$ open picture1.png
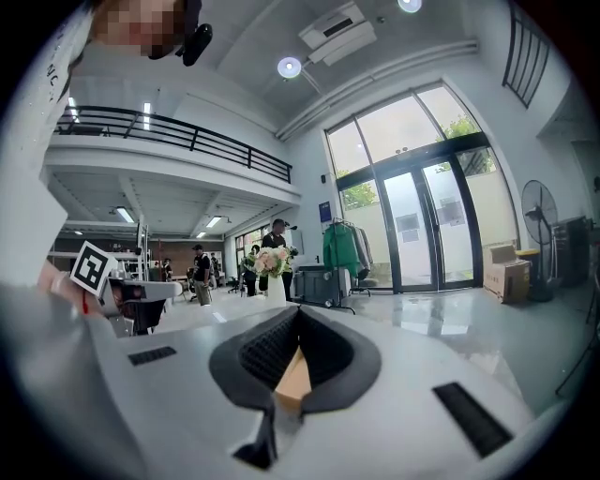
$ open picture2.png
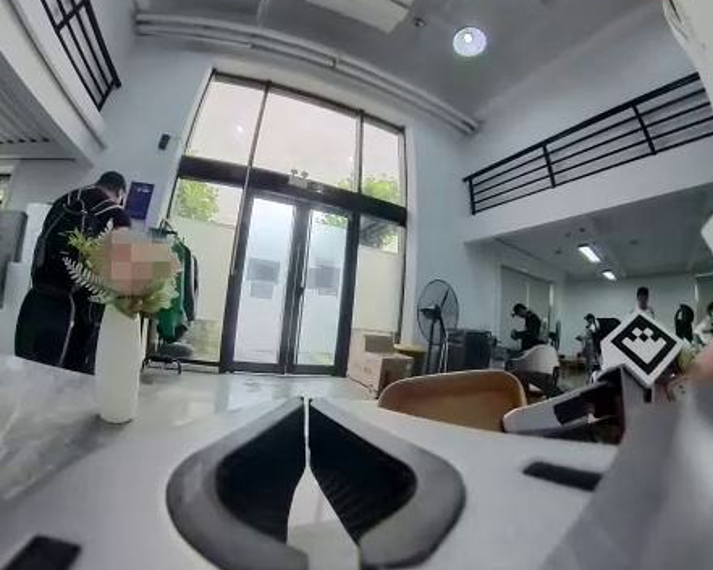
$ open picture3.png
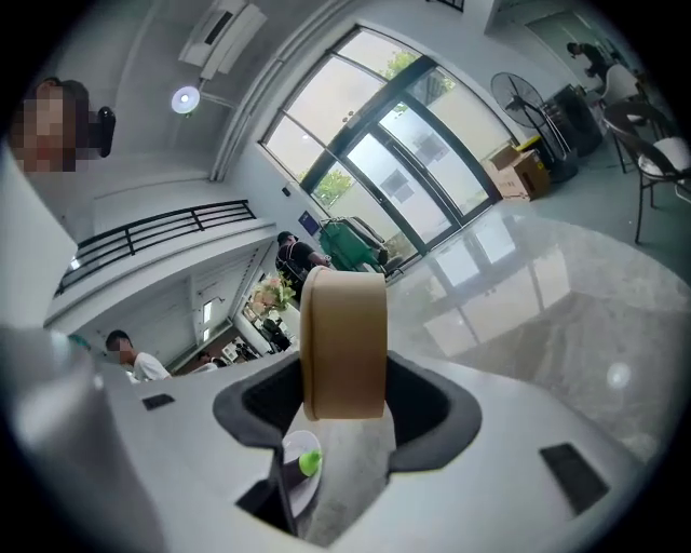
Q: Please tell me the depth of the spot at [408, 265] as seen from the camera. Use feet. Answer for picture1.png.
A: 7.1
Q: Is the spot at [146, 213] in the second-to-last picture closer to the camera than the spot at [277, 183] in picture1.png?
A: yes
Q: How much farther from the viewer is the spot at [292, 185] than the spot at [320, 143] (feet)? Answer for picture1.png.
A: 1.9
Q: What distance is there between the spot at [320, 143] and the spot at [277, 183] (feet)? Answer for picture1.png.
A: 5.0
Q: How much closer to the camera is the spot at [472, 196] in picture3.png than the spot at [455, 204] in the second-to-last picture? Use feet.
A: 6.8
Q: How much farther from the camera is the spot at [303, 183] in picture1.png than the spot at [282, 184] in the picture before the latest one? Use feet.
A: 2.0
